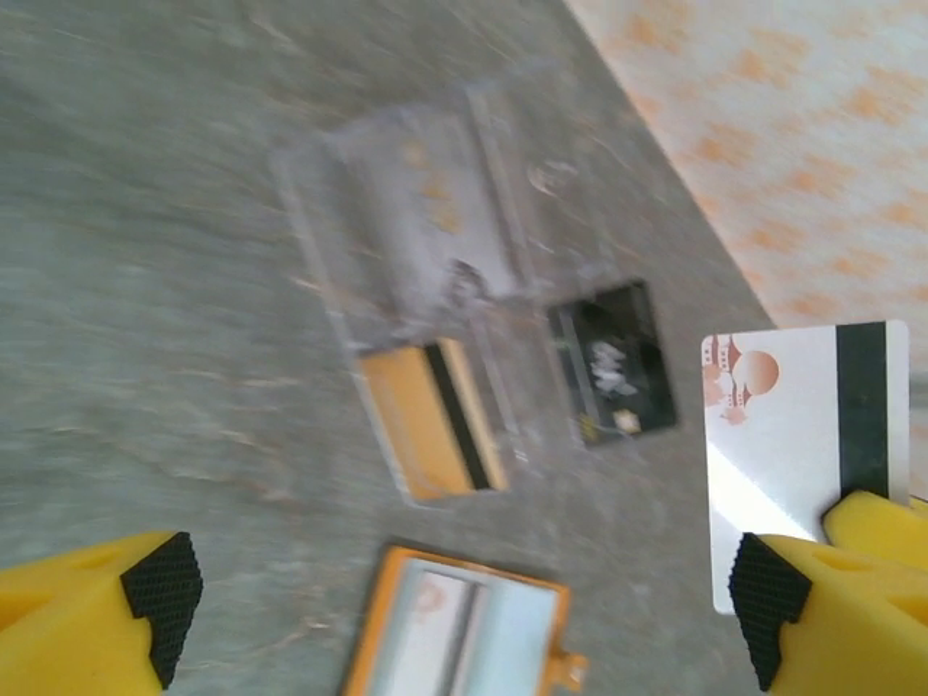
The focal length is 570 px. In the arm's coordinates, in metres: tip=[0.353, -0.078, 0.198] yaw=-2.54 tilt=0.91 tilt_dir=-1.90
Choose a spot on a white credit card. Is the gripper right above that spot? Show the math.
White credit card: pixel (806, 405)
Where the gripper would land: (136, 454)
Offset right in the image ≈ 0.115 m
Offset up in the image ≈ 0.019 m
Image right, in the arm's axes = (cos(yaw), sin(yaw)) = (cos(-2.54), sin(-2.54)) = (-0.824, -0.566)
Image up, in the arm's axes = (-sin(yaw), cos(yaw)) = (0.566, -0.824)
Move = offset right × image right + offset up × image up = 0.115 × (-0.824, -0.566) + 0.019 × (0.566, -0.824) = (-0.084, -0.081) m
Goal = tip + move = (0.353, -0.078) + (-0.084, -0.081) = (0.269, -0.159) m
Length of the move = √((-0.084)² + (-0.081)²) = 0.117 m
Lined up (within 0.02 m)? 0.117 ≥ 0.02, so no
